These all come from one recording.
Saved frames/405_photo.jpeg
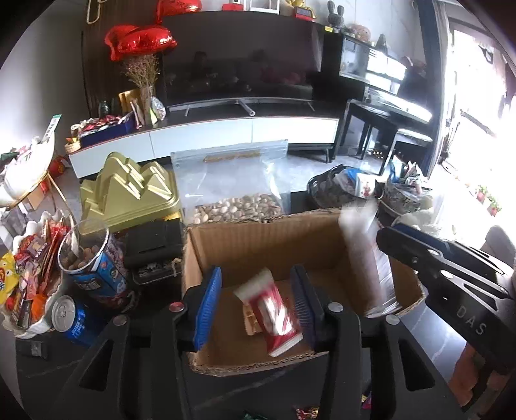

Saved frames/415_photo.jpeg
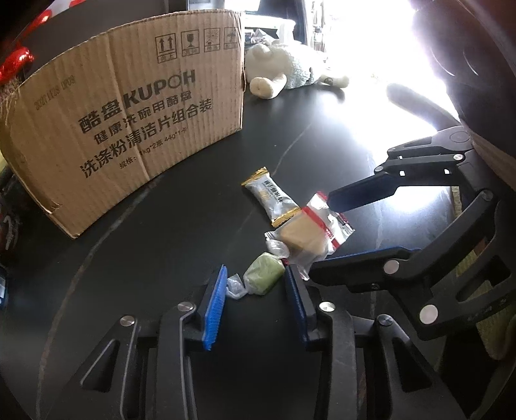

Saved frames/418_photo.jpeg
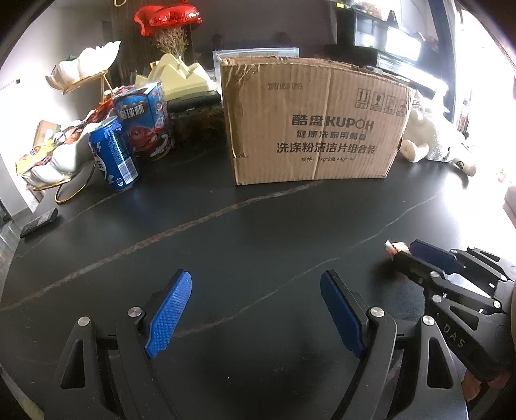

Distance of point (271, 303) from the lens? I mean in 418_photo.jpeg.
Looking through the camera, point (271, 303) is about 15.4 cm away.
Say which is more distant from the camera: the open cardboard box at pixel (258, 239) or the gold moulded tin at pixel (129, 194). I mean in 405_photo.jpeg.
Between the open cardboard box at pixel (258, 239) and the gold moulded tin at pixel (129, 194), the object deeper in the scene is the gold moulded tin.
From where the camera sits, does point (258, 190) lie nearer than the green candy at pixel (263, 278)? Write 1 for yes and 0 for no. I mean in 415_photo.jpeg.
0
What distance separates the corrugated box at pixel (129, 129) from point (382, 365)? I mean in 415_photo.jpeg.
As the crow flies, the corrugated box at pixel (129, 129) to point (382, 365) is 20.2 cm.
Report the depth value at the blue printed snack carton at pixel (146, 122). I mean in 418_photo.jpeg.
The z-distance from the camera to the blue printed snack carton at pixel (146, 122) is 26.2 cm.
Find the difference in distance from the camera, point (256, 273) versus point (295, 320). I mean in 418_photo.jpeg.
The camera's distance to point (256, 273) is greater than its distance to point (295, 320) by 3.0 cm.
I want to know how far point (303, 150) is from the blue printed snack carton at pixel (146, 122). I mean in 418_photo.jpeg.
The vector from point (303, 150) to the blue printed snack carton at pixel (146, 122) has a length of 25.3 cm.
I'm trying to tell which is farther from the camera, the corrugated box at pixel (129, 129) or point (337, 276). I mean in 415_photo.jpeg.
Comparing the corrugated box at pixel (129, 129) with point (337, 276), the object at greater depth is the corrugated box at pixel (129, 129).
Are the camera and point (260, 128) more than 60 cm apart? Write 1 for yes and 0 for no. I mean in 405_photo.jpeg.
1
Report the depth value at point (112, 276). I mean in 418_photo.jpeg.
The picture puts point (112, 276) at a depth of 16.9 cm.
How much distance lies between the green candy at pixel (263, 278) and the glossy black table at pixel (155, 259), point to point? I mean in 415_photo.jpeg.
Measured in 3D, the distance from the green candy at pixel (263, 278) to the glossy black table at pixel (155, 259) is 8.1 cm.
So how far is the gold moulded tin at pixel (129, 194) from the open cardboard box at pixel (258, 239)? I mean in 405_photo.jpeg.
The actual distance between the gold moulded tin at pixel (129, 194) and the open cardboard box at pixel (258, 239) is close to 22.1 cm.
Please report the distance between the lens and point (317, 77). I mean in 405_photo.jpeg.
The distance from the camera to point (317, 77) is 125.7 cm.
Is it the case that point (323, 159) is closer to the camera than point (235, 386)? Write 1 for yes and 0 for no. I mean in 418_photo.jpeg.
0
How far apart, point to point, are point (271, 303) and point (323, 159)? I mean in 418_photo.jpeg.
distance from point (271, 303) to point (323, 159) is roughly 17.5 cm
